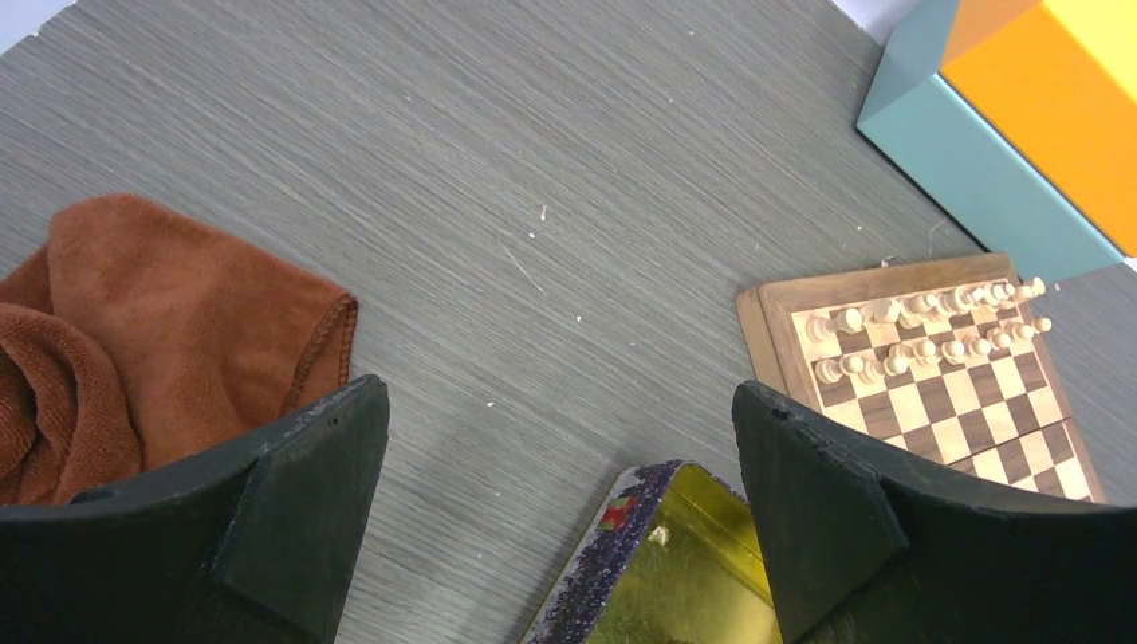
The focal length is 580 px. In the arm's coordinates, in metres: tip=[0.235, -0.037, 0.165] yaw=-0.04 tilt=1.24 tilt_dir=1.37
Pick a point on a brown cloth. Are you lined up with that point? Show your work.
Brown cloth: at (176, 336)
Going straight down, the gripper lands at: (433, 456)
Gap right in the image ≈ -0.107 m
Gap up in the image ≈ 0.035 m
Image right, in the arm's axes = (cos(yaw), sin(yaw)) = (cos(-0.04), sin(-0.04)) = (0.999, -0.040)
Image up, in the arm's axes = (-sin(yaw), cos(yaw)) = (0.040, 0.999)
Move = gap right · image right + gap up · image up = -0.107 · (0.999, -0.040) + 0.035 · (0.040, 0.999) = (-0.105, 0.039) m
Goal = tip + move = (0.235, -0.037) + (-0.105, 0.039) = (0.130, 0.002) m
Length of the move = √((-0.105)² + 0.039²) = 0.112 m
Lined up (within 0.02 m)? 0.112 ≥ 0.02, so no
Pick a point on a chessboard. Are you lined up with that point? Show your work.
Chessboard: at (972, 409)
Going straight down, the gripper lands at: (433, 456)
Gap right in the image ≈ 0.378 m
Gap up in the image ≈ 0.044 m
Image right, in the arm's axes = (cos(yaw), sin(yaw)) = (cos(-0.04), sin(-0.04)) = (0.999, -0.040)
Image up, in the arm's axes = (-sin(yaw), cos(yaw)) = (0.040, 0.999)
Move = gap right · image right + gap up · image up = 0.378 · (0.999, -0.040) + 0.044 · (0.040, 0.999) = (0.379, 0.029) m
Goal = tip + move = (0.235, -0.037) + (0.379, 0.029) = (0.614, -0.008) m
Length of the move = √(0.379² + 0.029²) = 0.380 m
Lined up (within 0.02 m)? 0.380 ≥ 0.02, so no
